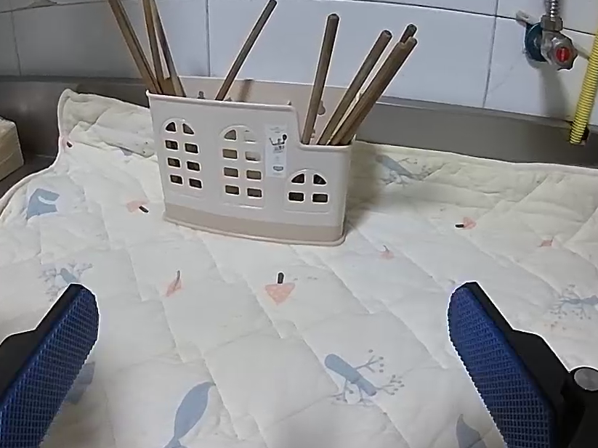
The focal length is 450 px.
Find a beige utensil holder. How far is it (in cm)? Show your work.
Position in the image: (236, 166)
Opposite edges: (156, 153), (349, 168)
Span in pixels = sqrt((349 - 156)^2 + (168 - 153)^2) = 194 px
Physical span ≈ 18.8 cm
Distance = focal length * physical span / span in pixels = 450 * 18.8 / 194 = 43.6 cm
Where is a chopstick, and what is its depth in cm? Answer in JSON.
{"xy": [269, 6], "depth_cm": 46.8}
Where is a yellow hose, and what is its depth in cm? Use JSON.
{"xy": [580, 117], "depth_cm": 42.3}
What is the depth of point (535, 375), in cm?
7.0
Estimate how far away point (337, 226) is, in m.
0.426
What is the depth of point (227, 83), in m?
0.420
